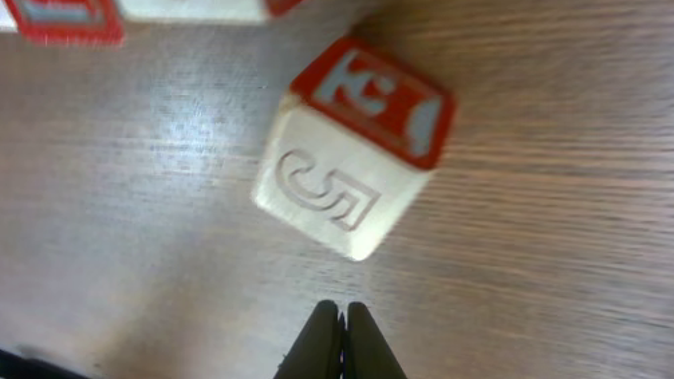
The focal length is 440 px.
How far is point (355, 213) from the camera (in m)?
0.084
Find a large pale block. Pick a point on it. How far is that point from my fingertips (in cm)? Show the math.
Where the fingertips would meet: at (338, 322), depth ~ 9.5 cm
Large pale block: at (365, 115), depth ~ 7.9 cm
Ahead = object depth - fingertip depth = 7.9 - 9.5 = -1.6 cm
Right of the fingertips ~ 0.5 cm
Down from the fingertips ~ -4.3 cm
Distance = sqrt(ahead**2 + right**2 + down**2) = sqrt((-1.6)**2 + 0.5**2 + (-4.3)**2) = 4.6 cm
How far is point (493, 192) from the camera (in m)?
0.106
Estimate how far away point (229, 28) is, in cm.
10.7
